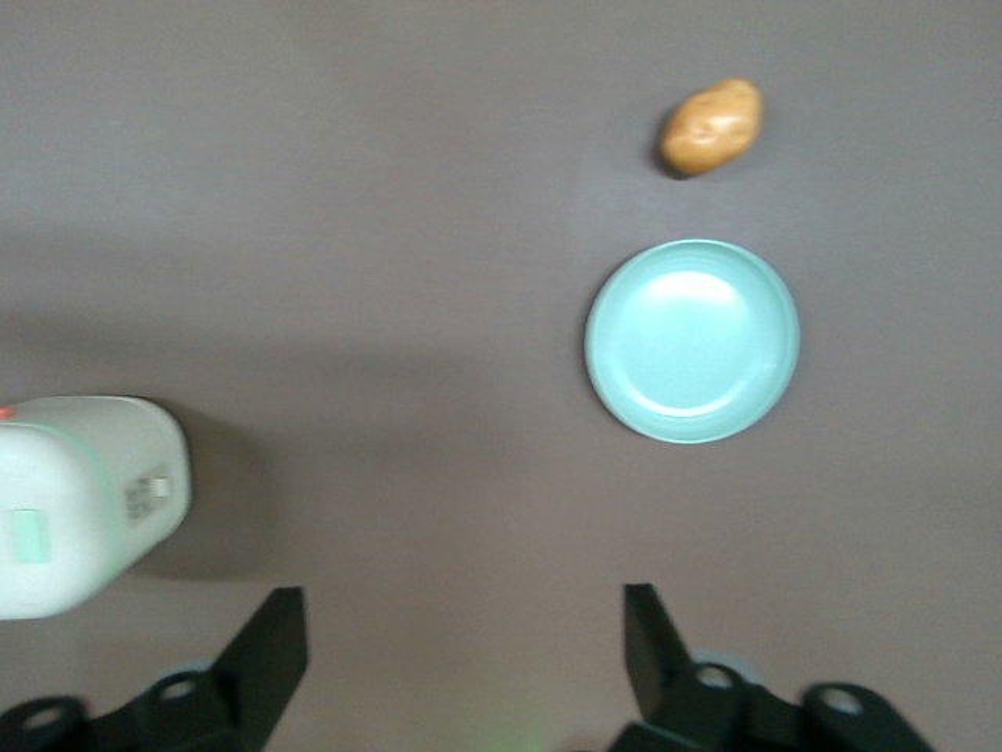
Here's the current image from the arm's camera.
I'm about to grab the potato at column 711, row 129. How wide is it?
9.0 centimeters.
